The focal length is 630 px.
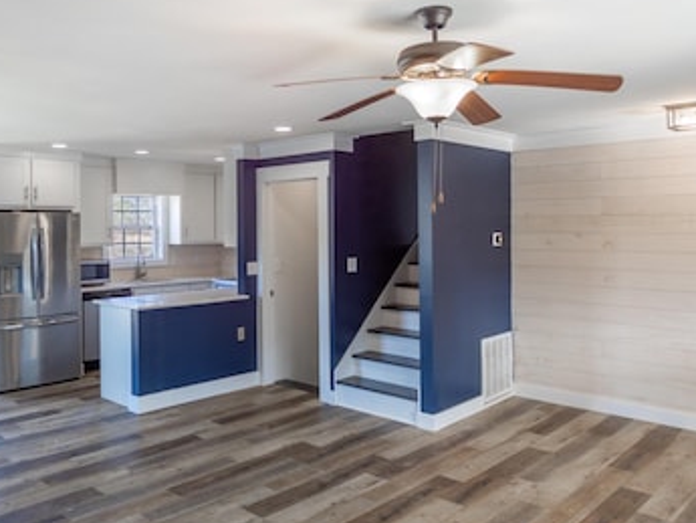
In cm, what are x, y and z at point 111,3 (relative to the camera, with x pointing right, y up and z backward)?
(-80, 88, -206)

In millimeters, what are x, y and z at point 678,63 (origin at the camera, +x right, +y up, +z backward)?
(1578, 956, -3162)

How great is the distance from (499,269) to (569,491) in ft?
7.31

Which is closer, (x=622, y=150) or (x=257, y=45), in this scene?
(x=257, y=45)

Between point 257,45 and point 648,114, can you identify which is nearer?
point 257,45

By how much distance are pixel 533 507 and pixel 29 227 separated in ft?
15.9

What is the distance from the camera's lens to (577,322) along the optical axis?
5.48m

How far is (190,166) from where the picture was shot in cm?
772

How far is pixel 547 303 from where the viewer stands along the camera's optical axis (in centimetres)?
564

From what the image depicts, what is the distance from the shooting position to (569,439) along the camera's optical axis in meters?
4.70

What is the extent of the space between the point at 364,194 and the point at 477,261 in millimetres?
1148

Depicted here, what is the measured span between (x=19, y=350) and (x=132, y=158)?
2.45 metres

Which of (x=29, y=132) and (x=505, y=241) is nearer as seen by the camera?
(x=29, y=132)

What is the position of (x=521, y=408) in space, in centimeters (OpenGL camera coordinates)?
(141, -121, -544)

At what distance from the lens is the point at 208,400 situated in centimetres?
548

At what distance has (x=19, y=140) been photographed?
5233mm

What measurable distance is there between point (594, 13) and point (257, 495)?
292cm

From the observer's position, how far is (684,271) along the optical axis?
194 inches

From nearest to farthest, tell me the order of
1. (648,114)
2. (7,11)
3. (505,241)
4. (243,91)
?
(7,11) < (243,91) < (648,114) < (505,241)

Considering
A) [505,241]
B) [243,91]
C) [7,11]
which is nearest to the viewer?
[7,11]

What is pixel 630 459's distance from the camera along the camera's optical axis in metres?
4.33

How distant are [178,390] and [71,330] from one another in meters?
1.55

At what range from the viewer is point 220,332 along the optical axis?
18.7ft
